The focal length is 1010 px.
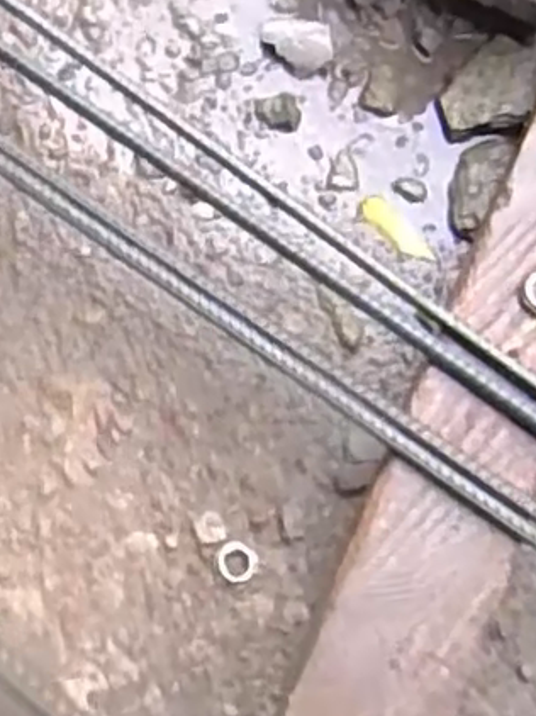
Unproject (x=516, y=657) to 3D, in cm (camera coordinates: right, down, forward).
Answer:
(13.1, 15.4, 57.5)

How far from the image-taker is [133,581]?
0.567 meters

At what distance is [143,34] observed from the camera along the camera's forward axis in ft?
2.215

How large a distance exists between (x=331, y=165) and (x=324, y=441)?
18.0 cm

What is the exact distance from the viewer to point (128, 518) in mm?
580

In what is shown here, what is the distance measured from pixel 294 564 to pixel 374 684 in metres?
0.091

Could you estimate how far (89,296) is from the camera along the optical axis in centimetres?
62.2

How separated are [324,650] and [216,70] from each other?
0.372 meters

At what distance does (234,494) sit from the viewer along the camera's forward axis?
58.8 cm

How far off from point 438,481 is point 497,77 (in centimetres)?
28.7

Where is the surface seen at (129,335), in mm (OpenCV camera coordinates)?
(-84, -15, 617)

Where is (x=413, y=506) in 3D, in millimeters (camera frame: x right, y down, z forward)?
(72, 71, 528)

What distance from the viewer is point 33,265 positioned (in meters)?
0.628

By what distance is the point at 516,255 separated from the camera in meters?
0.566

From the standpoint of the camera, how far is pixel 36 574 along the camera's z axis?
22.17 inches

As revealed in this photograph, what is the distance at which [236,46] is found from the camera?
0.672 m
